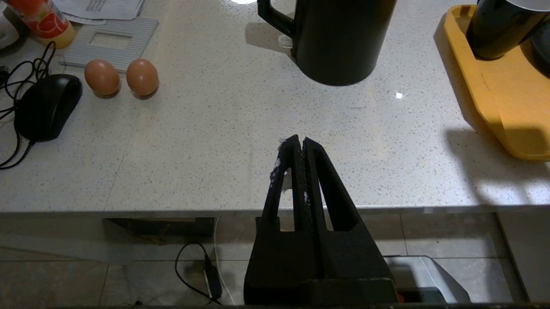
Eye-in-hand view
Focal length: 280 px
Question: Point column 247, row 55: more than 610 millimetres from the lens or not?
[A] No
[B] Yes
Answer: A

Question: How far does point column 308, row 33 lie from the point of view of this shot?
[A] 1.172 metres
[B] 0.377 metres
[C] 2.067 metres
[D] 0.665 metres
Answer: B

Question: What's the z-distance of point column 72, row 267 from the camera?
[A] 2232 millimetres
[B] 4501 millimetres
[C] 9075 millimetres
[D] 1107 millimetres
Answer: D

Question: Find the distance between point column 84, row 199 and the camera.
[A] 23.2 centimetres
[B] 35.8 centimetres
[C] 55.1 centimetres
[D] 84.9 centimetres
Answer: B

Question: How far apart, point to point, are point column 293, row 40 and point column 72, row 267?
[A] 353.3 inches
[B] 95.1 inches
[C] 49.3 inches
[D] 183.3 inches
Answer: C

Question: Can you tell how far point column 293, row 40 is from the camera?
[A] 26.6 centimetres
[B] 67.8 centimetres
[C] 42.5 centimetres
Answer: C

